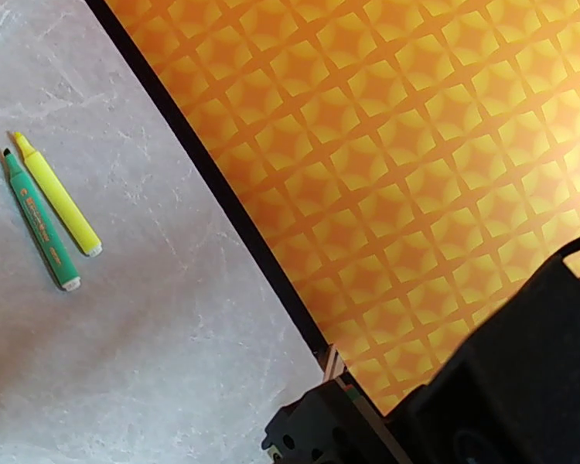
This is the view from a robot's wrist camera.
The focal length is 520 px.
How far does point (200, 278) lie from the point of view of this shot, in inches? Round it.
21 in
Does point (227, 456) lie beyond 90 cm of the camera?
no
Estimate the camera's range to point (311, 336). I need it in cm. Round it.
75 cm
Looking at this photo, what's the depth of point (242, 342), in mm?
551 mm
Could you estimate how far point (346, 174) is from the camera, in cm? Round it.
71 cm
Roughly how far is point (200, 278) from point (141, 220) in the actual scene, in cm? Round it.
9 cm
